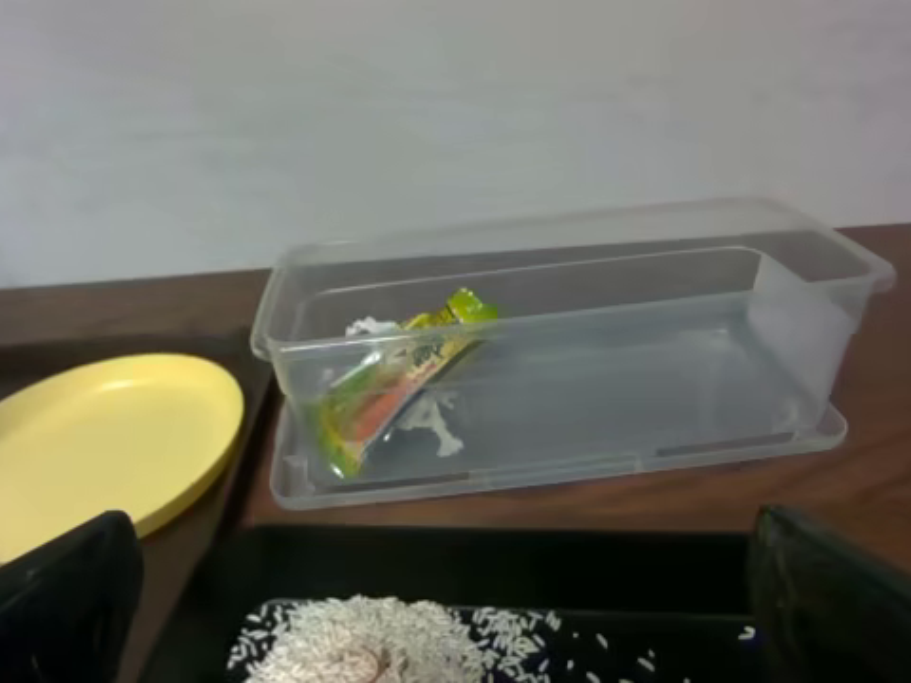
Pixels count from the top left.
Question: How far to the side of the end effector does the plate at (x=109, y=437) lie? Roughly is fine.
Answer: left: 0.21 m

Question: How big is the sideways gap from the hand to the snack wrapper at (x=367, y=399), and which way? Roughly is fine.
Answer: left: 0.04 m

Question: How far to go forward till I'm level with the plate at (x=109, y=437)? Roughly is fine.
Answer: 0.26 m

